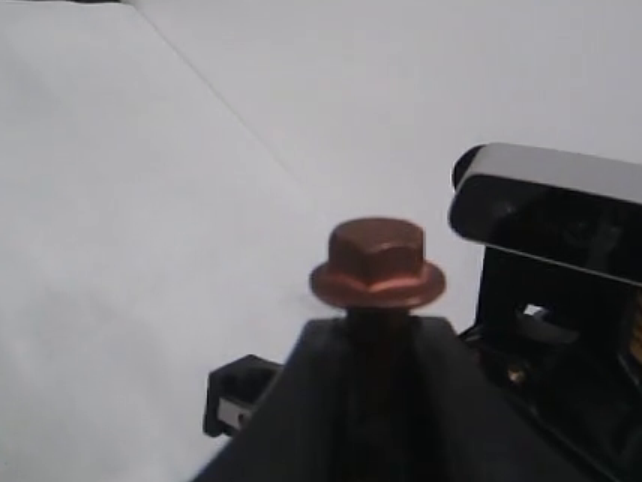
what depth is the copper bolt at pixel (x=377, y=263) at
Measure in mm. ~102 mm
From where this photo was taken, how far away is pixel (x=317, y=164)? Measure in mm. ~750 mm
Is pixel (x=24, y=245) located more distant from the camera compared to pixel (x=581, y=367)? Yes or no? yes
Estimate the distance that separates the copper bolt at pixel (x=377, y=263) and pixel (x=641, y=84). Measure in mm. ~583 mm
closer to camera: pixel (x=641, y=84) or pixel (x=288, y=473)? pixel (x=288, y=473)
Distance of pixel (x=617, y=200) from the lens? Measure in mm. ~188 mm
